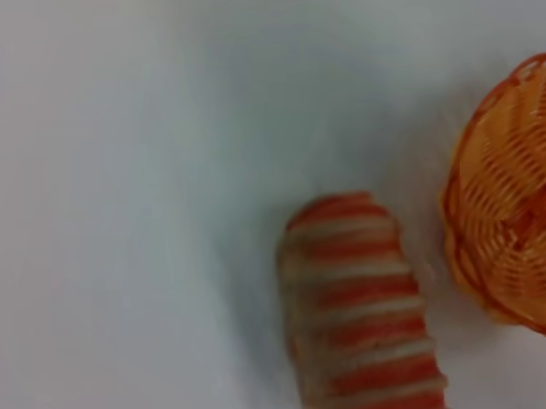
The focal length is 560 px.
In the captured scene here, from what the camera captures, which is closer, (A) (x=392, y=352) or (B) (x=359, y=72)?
(A) (x=392, y=352)

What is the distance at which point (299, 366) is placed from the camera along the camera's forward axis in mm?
234

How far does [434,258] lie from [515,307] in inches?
1.88

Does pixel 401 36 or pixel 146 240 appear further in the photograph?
pixel 401 36

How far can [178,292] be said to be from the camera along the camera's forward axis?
24.0cm

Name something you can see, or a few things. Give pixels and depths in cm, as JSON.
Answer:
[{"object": "loaf", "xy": [365, 316], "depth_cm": 22.4}]

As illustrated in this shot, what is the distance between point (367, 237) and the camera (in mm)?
237

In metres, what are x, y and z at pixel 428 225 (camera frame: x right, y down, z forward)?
(0.081, 0.011, 0.293)

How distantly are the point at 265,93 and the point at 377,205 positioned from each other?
0.083 meters

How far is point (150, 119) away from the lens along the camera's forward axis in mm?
260

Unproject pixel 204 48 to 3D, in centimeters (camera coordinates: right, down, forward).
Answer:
(-3.5, -7.9, 28.2)

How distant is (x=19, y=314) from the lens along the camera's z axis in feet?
0.715

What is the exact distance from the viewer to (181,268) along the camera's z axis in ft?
0.801

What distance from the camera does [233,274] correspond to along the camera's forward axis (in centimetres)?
25.1

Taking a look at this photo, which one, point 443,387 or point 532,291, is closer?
point 443,387

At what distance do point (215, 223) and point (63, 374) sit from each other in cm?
8.8

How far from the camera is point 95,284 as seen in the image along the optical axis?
0.230 meters

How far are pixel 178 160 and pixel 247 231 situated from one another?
46mm
